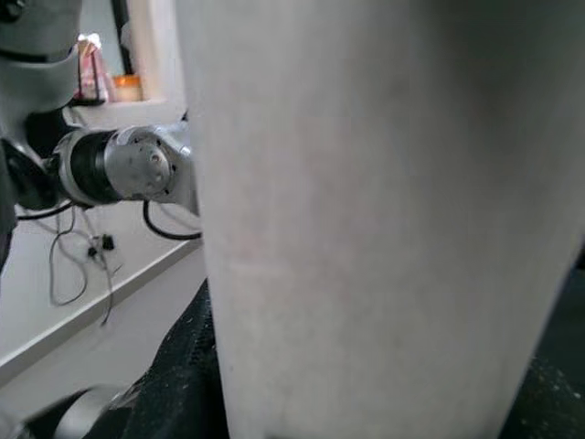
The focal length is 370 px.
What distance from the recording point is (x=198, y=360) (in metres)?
0.065

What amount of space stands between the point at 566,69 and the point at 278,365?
56 millimetres

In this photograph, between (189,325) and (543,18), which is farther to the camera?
(189,325)

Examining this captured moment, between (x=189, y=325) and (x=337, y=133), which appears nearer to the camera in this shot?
(x=337, y=133)

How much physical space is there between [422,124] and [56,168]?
1.129 ft

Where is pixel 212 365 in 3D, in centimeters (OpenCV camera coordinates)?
(-1.4, 2.6, 6.5)

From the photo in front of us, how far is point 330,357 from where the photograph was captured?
0.057 meters

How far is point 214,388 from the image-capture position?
0.208 ft

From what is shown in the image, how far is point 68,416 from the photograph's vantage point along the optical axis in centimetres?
32.6

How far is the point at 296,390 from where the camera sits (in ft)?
0.193

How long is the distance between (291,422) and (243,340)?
0.051 feet

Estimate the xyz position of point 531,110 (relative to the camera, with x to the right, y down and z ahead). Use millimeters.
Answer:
(29, -13, 45)

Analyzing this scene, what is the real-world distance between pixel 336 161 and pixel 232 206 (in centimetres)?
1.6

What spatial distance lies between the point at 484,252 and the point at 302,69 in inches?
1.39

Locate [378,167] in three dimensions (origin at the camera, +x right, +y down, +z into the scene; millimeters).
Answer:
(11, -6, 47)

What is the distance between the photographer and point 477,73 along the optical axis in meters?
0.043

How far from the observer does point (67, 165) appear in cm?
30.8

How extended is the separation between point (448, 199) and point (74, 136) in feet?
1.127

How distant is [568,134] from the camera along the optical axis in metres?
0.048

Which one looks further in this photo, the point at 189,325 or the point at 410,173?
the point at 189,325

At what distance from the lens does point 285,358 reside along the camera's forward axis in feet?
0.191
